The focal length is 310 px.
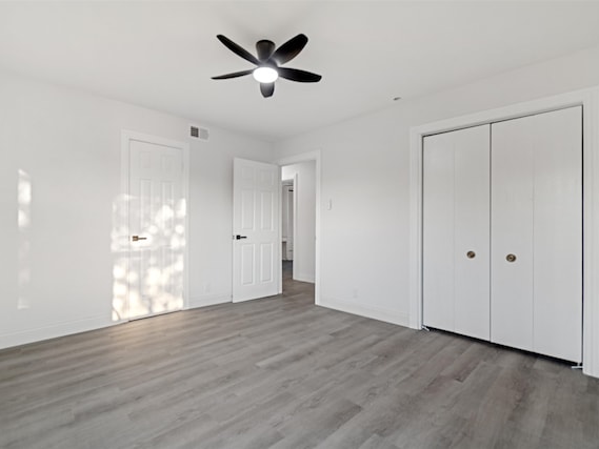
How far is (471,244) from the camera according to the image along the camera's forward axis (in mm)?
3308

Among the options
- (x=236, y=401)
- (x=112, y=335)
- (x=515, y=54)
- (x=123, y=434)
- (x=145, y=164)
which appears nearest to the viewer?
(x=123, y=434)

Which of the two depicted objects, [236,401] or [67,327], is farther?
[67,327]

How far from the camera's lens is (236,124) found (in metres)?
4.44

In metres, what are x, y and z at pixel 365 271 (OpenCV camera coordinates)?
(0.87, 0.63, 4.10)

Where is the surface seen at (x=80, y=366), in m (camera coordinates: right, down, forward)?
(-1.85, 1.20, 2.49)

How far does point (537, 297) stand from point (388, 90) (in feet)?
8.19

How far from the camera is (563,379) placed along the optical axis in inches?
98.9

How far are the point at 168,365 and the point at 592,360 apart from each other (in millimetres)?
3478

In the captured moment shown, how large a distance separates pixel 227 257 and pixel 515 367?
364 cm

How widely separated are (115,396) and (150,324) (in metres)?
1.59

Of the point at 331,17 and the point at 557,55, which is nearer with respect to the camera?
the point at 331,17

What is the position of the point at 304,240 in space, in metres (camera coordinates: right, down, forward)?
(0.10, 0.35, 6.73)

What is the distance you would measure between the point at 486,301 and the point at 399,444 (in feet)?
6.78

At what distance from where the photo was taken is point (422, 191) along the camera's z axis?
3630 mm

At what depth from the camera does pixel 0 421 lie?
5.81ft

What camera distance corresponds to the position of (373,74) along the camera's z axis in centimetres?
301

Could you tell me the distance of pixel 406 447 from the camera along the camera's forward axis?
1.70 meters

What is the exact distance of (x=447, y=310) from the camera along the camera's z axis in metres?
3.47

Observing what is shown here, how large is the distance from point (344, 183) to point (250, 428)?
128 inches

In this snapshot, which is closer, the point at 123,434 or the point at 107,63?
the point at 123,434

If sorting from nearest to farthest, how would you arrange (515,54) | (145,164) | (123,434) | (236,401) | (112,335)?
(123,434) → (236,401) → (515,54) → (112,335) → (145,164)

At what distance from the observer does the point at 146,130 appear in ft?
12.4
